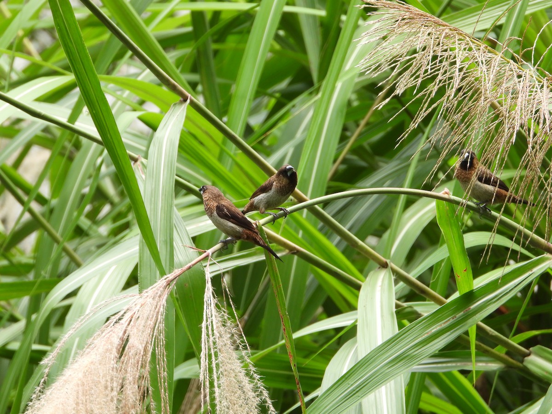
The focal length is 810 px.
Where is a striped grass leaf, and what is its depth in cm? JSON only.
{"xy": [456, 257], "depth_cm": 81.2}
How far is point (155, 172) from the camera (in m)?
0.791
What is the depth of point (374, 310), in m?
0.816
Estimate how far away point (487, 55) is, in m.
0.709
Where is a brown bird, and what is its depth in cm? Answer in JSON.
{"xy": [230, 218], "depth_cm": 84.0}
